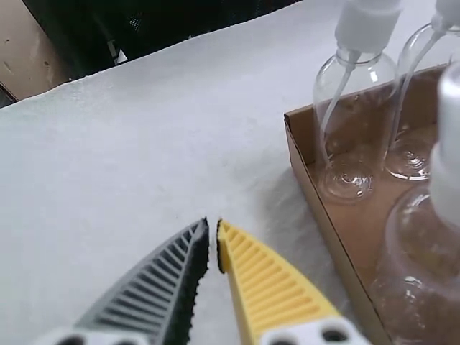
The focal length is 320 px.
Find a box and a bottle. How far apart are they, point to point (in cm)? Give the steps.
Box: at (352, 229), depth: about 20.3 cm
Bottle: at (353, 113), depth: about 17.6 cm
Offset in the image plane: about 6.8 cm
Depth offset = 20.3 - 17.6 = 2.7 cm
Distance = sqrt(offset in the image plane^2 + depth offset^2) = sqrt(6.8^2 + 2.7^2) = 7.3 cm
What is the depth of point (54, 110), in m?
0.37
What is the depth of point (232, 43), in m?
0.39
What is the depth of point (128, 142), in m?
0.31
